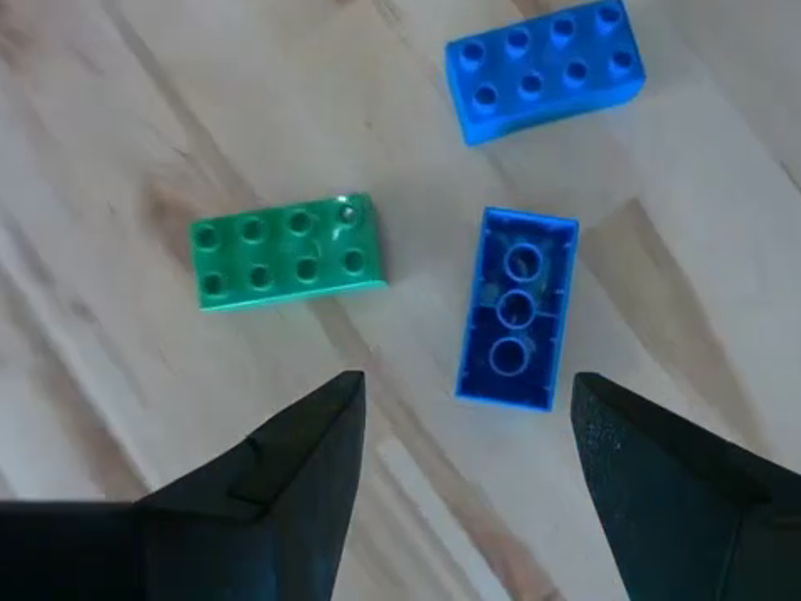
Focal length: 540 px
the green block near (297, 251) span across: 1.3 inches
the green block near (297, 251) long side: 2.5 inches
